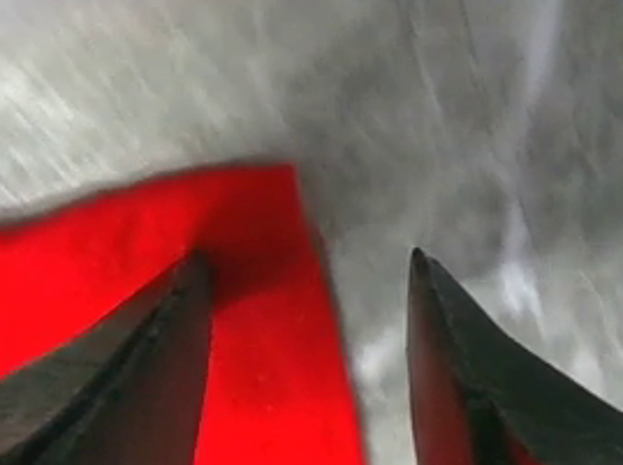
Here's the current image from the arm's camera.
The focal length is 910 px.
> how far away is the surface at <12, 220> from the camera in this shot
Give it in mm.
The z-distance from the camera to the surface at <12, 220> is 148 millimetres.
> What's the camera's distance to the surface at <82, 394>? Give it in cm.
The depth of the surface at <82, 394> is 9.0 centimetres.
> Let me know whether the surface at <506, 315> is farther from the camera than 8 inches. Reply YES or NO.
NO
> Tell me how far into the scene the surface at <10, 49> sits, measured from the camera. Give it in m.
The distance between the lens and the surface at <10, 49> is 0.134 metres.
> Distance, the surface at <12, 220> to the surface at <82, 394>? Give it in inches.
Straight-line distance, the surface at <12, 220> to the surface at <82, 394>: 2.6 inches.
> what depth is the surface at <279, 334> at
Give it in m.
The range from the camera to the surface at <279, 334> is 0.159 metres.
